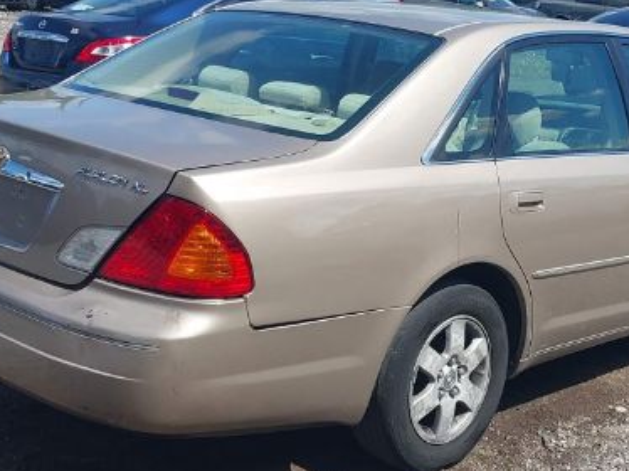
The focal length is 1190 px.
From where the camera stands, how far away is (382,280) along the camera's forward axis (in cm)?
389

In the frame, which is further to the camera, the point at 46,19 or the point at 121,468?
the point at 46,19

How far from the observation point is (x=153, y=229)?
141 inches

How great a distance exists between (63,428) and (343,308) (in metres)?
1.41

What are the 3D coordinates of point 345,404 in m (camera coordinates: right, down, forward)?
(0.10, 0.55, 3.94)

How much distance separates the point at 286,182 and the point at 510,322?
1292mm

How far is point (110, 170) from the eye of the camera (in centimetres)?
370

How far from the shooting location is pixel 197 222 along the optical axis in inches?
139

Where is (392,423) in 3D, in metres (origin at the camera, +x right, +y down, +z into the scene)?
(0.27, 0.63, 4.05)

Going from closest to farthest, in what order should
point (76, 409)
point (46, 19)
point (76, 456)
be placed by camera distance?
point (76, 409)
point (76, 456)
point (46, 19)

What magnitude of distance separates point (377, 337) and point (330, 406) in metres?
0.27

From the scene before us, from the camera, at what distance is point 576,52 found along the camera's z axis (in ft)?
16.3

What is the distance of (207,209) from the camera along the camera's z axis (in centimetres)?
353

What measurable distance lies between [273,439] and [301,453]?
0.16 meters

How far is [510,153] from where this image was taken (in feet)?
14.5

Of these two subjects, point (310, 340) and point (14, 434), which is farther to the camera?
point (14, 434)

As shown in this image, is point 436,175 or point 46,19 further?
point 46,19

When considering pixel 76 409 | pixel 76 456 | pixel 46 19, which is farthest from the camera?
pixel 46 19

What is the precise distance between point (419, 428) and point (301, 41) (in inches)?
62.5

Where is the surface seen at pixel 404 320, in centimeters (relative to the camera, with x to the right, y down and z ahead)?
(30, 28, 400)

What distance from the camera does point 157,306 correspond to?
3.56 meters

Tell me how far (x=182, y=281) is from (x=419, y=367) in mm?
997

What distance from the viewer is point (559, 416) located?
5029 millimetres
